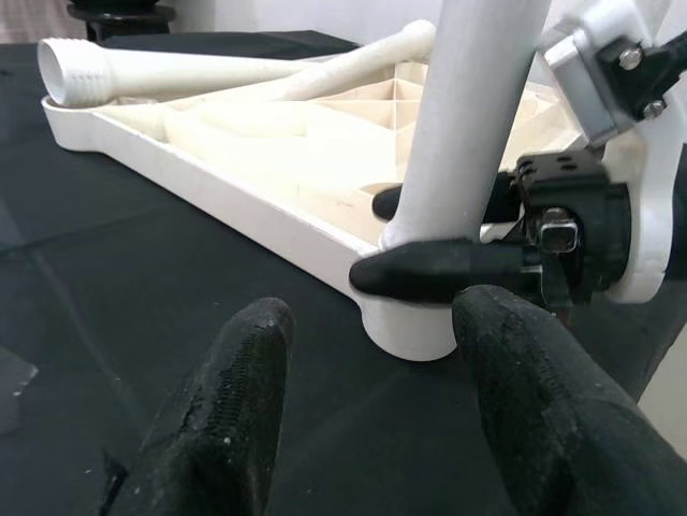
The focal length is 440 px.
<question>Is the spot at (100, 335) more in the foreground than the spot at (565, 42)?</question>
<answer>No</answer>
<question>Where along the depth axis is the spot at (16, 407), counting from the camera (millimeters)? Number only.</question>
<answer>171</answer>
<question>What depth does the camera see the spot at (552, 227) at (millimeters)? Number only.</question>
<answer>156</answer>
